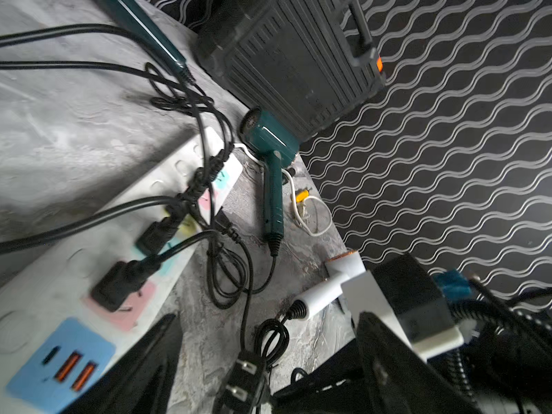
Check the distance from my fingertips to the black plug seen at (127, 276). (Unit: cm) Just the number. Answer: 10.2
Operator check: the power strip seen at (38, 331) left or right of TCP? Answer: left
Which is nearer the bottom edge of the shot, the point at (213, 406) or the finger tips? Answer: the point at (213, 406)
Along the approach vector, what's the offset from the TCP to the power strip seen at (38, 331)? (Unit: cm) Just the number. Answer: 1.5
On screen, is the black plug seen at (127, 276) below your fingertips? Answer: no
